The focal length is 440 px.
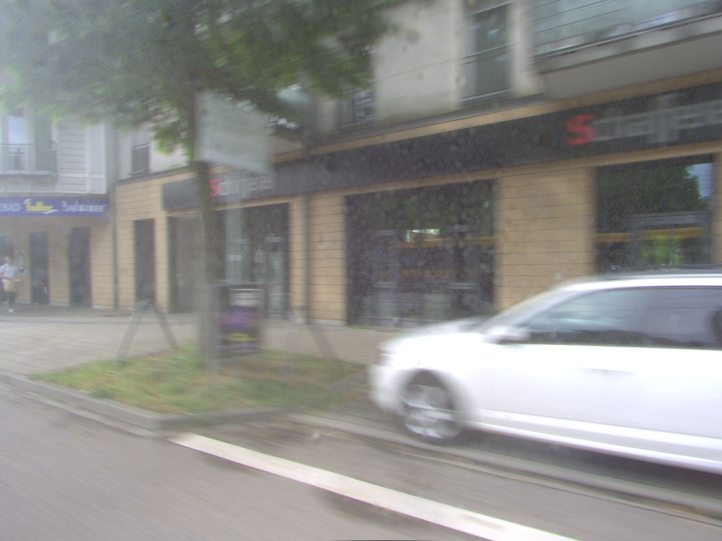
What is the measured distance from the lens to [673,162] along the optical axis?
7.12m

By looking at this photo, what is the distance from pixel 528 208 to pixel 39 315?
14.3m

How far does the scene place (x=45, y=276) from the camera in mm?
20366

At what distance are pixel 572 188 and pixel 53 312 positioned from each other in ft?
51.6

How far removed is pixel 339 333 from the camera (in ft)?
30.7

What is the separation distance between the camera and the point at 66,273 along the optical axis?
1816 centimetres

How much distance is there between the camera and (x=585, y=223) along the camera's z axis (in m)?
7.49

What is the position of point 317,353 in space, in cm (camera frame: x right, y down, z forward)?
(-70, 128, 713)

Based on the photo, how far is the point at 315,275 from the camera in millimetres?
10883

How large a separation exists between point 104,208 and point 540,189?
14.6 meters

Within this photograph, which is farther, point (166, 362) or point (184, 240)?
point (184, 240)

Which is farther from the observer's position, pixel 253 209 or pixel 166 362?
pixel 253 209

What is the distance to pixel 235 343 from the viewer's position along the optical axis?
538 centimetres

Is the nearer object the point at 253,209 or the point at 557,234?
the point at 557,234

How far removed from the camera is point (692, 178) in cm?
1064

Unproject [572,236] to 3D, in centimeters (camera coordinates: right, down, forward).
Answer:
(373, -58, 763)

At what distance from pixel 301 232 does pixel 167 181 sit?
5880mm

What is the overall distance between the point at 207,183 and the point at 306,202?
4.77 m

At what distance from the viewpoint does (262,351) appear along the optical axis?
5.56 m

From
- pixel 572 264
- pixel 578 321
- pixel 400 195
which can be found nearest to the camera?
pixel 578 321

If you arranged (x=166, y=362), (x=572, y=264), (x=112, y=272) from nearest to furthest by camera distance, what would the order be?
(x=166, y=362)
(x=572, y=264)
(x=112, y=272)

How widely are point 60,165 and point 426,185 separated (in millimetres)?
13121

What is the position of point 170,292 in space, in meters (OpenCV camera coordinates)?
(-6.03, 0.67, 14.41)
